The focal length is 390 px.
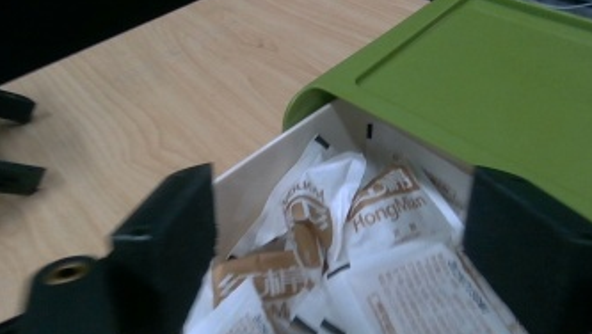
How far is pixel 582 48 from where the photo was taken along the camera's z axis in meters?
0.174

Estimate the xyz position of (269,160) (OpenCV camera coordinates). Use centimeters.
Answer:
(-1.1, -0.3, 15.9)

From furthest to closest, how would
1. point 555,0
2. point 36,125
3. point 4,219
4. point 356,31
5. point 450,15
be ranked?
1. point 555,0
2. point 356,31
3. point 36,125
4. point 4,219
5. point 450,15

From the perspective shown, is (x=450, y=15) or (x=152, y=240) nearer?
(x=152, y=240)

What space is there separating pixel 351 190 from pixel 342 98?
37mm

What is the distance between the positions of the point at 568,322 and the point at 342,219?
91 millimetres

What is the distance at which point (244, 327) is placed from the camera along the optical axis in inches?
5.56

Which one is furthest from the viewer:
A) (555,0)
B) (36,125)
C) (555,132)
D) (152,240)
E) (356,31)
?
(555,0)

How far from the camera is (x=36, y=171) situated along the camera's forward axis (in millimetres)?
288

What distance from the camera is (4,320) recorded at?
0.767ft

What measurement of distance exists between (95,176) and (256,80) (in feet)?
0.550

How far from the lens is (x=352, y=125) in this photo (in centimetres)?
18.4

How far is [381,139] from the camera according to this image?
189mm

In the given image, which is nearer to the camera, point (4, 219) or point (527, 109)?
point (527, 109)

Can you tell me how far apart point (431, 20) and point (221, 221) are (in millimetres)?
139

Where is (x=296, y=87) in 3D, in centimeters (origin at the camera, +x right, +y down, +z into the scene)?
(0.0, -7.5, 36.7)

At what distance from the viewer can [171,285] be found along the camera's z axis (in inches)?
2.79

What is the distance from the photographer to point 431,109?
14.9cm

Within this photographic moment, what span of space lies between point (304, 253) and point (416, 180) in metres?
0.061

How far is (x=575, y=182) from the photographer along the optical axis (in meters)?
0.121

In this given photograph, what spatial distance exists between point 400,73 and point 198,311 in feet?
0.423

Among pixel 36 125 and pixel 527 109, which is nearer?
pixel 527 109

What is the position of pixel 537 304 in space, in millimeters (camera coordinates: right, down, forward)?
(47, 27, 73)
